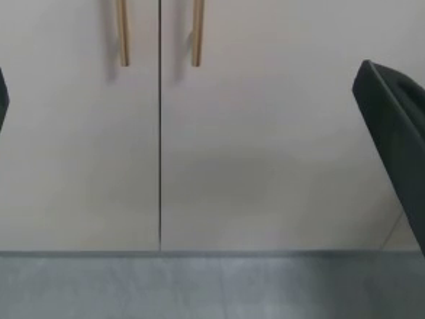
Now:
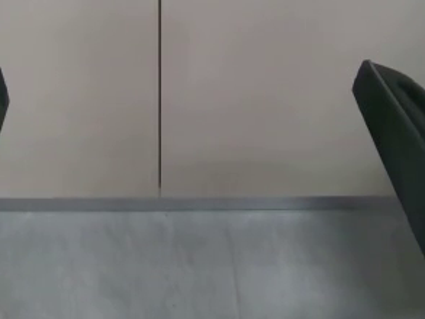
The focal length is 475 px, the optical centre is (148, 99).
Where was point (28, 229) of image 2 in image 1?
[43, 273]
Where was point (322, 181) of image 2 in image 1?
[301, 237]
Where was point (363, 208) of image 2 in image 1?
[340, 252]
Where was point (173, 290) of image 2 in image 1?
out of view
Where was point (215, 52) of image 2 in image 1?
[206, 146]
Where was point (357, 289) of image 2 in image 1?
out of view
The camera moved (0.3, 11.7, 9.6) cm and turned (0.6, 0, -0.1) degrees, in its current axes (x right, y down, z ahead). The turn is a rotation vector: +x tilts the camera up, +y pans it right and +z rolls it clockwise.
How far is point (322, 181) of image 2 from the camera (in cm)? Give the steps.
In image 1: (301, 237)
Lens distortion: small
Without the rotation = (301, 237) rotated by (-0.6, 0, 0.1) degrees = (301, 243)
Parallax in y = 243 − 181 = 62 px
Pixels from centre = 243 − 99 = 144 px
Depth = (focal length × move down − pixels from centre × move ahead) / parallax = (475 × 11.7 − 144 × 9.6) / 62 = (5557.5 − 1382.4) / 62 = 4175.1 / 62 = 67.3 cm
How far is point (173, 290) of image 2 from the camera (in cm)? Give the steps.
In image 1: out of view, so can't triangulate
Depth by eye ≈ 70.1 cm
